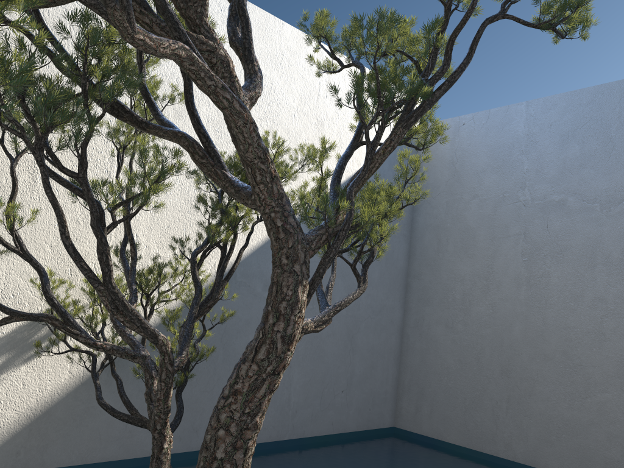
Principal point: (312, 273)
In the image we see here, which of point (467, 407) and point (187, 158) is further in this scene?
point (467, 407)

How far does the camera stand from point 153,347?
8.39ft

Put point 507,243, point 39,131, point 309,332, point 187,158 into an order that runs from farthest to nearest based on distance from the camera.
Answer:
point 507,243 > point 187,158 > point 309,332 > point 39,131

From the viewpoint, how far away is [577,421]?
3679 millimetres

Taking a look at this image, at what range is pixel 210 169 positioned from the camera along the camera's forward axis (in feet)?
6.04

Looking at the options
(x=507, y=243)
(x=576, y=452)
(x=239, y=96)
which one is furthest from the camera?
(x=507, y=243)

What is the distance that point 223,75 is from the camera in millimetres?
1653

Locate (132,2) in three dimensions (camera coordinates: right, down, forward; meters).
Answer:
(-0.50, -0.76, 1.51)

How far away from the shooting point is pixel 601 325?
364 centimetres

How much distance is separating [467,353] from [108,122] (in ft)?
10.2

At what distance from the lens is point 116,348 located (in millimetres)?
2032

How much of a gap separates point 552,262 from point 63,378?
332 centimetres

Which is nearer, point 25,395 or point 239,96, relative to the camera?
point 239,96

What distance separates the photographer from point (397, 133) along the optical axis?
5.89 ft

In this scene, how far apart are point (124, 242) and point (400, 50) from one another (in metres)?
1.43

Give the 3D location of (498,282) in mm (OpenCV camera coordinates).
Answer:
(1460, 73, 4227)

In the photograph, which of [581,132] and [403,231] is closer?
[581,132]

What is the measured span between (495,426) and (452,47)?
3.15 metres

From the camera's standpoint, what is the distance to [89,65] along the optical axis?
1.53 metres

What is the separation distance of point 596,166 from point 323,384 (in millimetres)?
2532

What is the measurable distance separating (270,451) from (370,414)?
3.66ft

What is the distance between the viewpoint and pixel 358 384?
4471 millimetres

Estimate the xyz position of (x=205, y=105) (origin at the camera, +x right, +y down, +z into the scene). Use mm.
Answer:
(-683, -1073, 3443)
